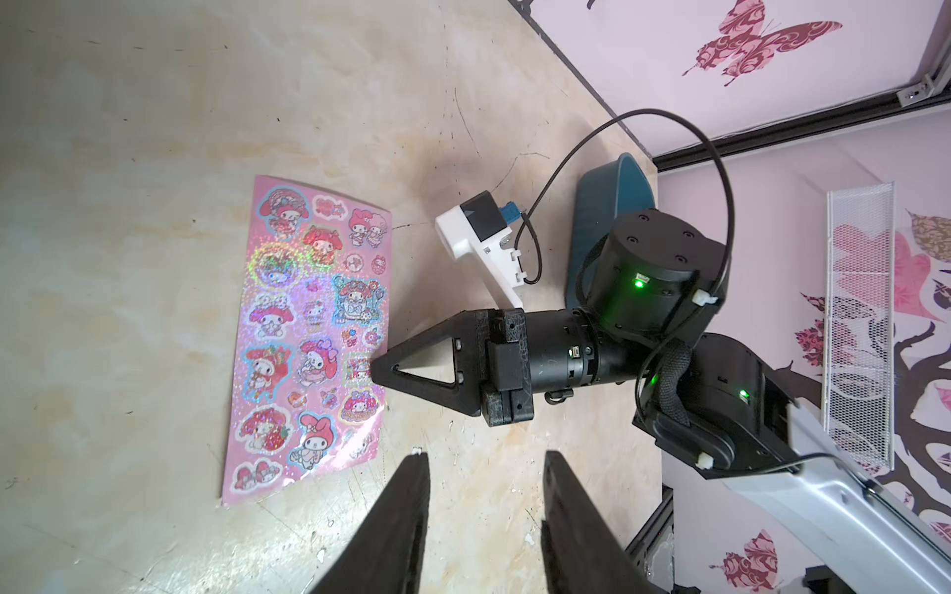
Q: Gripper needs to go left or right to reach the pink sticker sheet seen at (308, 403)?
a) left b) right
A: a
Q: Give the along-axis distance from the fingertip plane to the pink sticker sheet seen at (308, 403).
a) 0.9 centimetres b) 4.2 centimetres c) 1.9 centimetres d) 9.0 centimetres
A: d
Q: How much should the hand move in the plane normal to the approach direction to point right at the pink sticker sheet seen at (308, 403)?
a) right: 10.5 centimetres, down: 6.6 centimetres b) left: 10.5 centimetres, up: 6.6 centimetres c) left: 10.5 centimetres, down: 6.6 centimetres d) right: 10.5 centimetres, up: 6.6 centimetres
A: c
